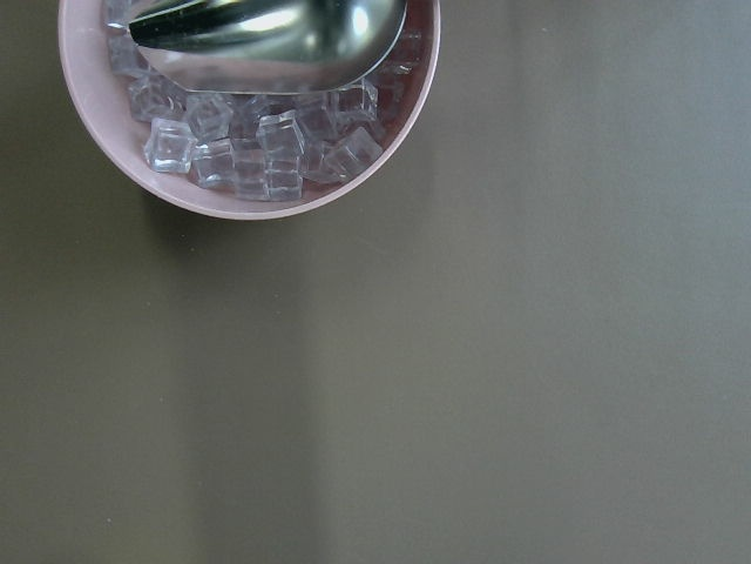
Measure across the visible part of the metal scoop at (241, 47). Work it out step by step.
Actual size ≈ 13.9 cm
Opposite edges: (140, 47), (391, 47)
Size in pixels = 391 - 140 = 251 px
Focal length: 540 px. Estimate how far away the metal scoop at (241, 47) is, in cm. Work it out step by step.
Depth = focal length × actual size / size in pixels = 540 × 13.9 / 251 = 29.9 cm
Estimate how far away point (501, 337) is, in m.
0.384
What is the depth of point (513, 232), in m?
0.382
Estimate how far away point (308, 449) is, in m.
0.389
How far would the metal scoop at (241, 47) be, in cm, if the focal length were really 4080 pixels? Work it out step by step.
Depth = focal length × actual size / size in pixels = 4080 × 13.9 / 251 = 225.9 cm
